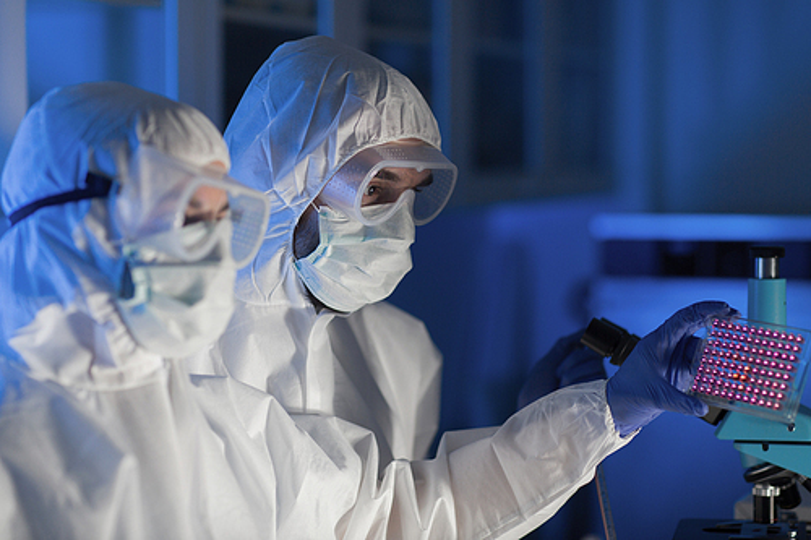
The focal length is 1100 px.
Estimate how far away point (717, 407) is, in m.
1.19
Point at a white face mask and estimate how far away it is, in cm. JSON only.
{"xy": [179, 292], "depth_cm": 98.9}
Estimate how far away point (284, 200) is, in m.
1.29
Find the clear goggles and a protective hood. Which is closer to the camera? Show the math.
Clear goggles: pixel (187, 210), depth: about 100.2 cm
Protective hood: pixel (313, 140), depth: about 127.2 cm
Compare the depths: 100.2 < 127.2
Answer: clear goggles
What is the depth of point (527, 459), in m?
1.28
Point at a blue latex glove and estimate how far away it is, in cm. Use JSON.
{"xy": [662, 370], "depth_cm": 120.2}
